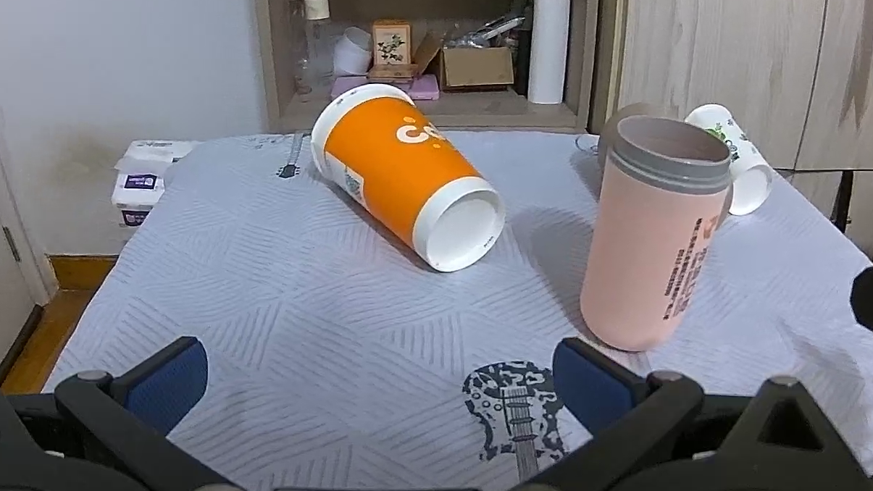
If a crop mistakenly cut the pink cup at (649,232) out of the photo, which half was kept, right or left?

Left.

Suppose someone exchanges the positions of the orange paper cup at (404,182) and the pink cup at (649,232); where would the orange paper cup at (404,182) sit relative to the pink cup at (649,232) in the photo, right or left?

Right.

